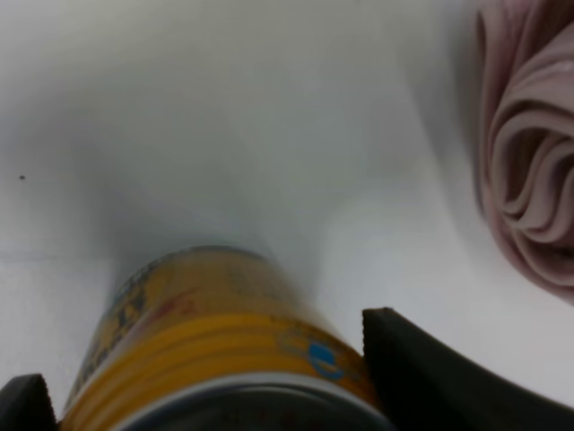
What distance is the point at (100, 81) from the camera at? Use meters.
The range from the camera to the point at (100, 81) is 0.148 metres.
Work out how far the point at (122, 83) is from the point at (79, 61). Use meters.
The point at (79, 61) lies at a distance from the point at (122, 83) of about 0.012 metres.
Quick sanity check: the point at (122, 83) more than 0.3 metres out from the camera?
Nope
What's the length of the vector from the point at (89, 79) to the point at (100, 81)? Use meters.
The point at (100, 81) lies at a distance from the point at (89, 79) of about 0.003 metres.
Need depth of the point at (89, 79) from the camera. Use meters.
In camera coordinates, the point at (89, 79) has a depth of 0.148 metres.
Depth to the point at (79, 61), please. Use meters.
In this image, the depth of the point at (79, 61) is roughly 0.147 metres.
